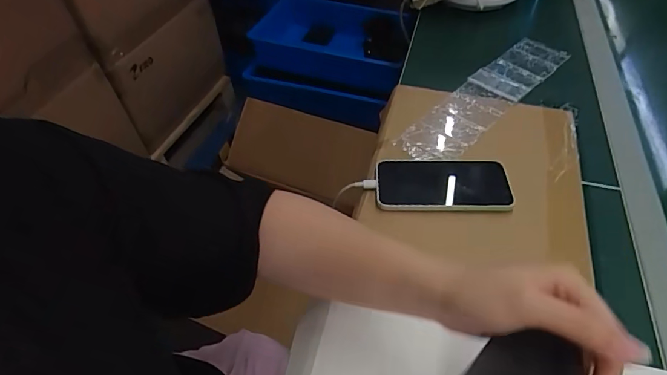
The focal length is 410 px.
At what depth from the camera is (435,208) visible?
481mm

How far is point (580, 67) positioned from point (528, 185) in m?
0.312

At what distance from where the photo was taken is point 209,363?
49.8 centimetres

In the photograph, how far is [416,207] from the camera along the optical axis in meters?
0.484

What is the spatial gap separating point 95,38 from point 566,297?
1.653m

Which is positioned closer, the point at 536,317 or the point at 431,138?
the point at 536,317

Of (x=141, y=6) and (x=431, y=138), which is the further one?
(x=141, y=6)

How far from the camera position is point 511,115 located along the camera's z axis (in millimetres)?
610

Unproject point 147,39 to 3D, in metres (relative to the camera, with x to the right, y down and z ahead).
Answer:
(-0.760, -0.606, 1.668)

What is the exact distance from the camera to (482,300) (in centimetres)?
25.3

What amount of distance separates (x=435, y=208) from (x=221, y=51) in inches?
75.78

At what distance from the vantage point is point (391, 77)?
3.451ft

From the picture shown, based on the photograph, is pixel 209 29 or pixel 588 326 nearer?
pixel 588 326

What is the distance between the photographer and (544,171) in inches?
20.78

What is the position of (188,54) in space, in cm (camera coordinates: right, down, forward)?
(-66.9, -61.3, 187.8)

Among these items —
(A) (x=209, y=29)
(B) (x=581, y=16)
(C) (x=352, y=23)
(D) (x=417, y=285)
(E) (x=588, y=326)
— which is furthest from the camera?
(A) (x=209, y=29)

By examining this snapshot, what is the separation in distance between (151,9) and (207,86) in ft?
1.309

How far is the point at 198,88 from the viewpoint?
1869 mm

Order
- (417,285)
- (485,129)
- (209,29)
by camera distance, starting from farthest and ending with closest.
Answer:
(209,29) → (485,129) → (417,285)

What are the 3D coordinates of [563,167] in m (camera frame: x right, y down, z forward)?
(0.301, -0.026, 0.533)

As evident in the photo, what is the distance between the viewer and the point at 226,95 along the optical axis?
2.099 metres

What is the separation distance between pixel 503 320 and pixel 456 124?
40.1 cm

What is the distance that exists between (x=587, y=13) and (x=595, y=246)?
21.38 inches
